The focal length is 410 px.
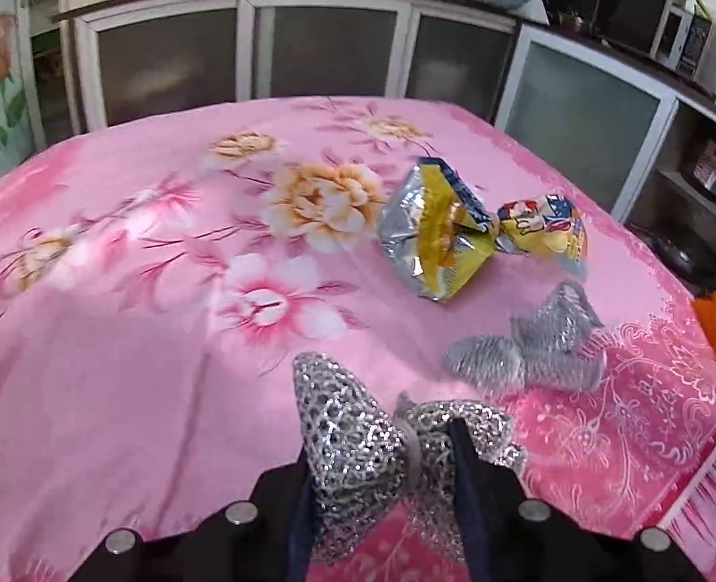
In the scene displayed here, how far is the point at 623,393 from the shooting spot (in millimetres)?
233

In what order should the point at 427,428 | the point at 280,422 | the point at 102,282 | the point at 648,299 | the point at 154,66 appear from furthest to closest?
the point at 154,66, the point at 648,299, the point at 102,282, the point at 280,422, the point at 427,428

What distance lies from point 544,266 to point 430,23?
112.4 cm

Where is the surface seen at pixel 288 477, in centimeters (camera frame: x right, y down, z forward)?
(-1.6, 4.2, 8.6)

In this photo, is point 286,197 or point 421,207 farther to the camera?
point 286,197

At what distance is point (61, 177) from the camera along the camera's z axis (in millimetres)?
356

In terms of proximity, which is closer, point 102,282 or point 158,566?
point 158,566

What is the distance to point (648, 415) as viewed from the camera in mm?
221

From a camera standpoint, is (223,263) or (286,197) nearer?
(223,263)

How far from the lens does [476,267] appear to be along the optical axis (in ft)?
0.894

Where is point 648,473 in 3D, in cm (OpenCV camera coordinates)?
(17.5, 10.7, 18.5)

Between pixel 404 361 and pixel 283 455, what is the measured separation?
8.8 centimetres

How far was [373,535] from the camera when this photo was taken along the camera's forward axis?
15.7cm

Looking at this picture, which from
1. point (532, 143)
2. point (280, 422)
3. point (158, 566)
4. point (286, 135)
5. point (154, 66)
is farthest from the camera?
point (532, 143)

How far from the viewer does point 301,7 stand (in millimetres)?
902

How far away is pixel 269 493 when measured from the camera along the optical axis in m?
0.080

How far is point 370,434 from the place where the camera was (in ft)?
0.318

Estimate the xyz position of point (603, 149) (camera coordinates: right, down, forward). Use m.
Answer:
(0.735, -0.456, 1.044)

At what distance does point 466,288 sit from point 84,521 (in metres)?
0.279

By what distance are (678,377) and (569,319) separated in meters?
0.142

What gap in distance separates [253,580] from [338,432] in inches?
1.75

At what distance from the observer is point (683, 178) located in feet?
3.288

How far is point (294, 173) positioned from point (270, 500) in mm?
348
